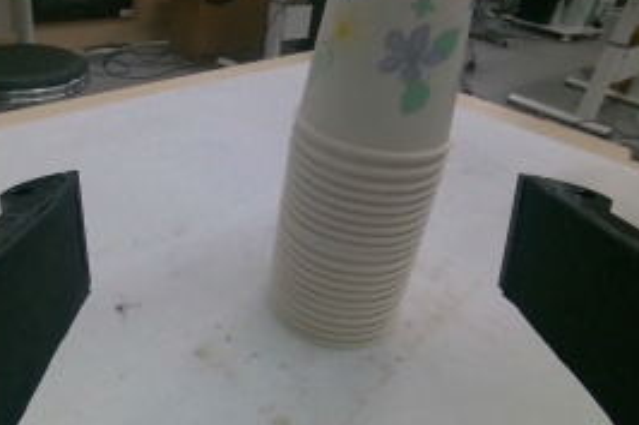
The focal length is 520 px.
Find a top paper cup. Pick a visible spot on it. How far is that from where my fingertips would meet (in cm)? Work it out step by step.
Where the fingertips would meet: pixel (292, 228), depth ≈ 11.4 cm
Top paper cup: pixel (390, 44), depth ≈ 19.5 cm
Ahead = object depth - fingertip depth = 19.5 - 11.4 = 8.1 cm
Right of the fingertips ≈ 4.4 cm
Down from the fingertips ≈ -6.4 cm
Distance = √(ahead² + right² + down²) = √(8.1² + 4.4² + (-6.4)²) = 11.2 cm
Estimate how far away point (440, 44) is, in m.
0.196
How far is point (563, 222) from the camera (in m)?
0.088
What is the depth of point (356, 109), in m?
0.208
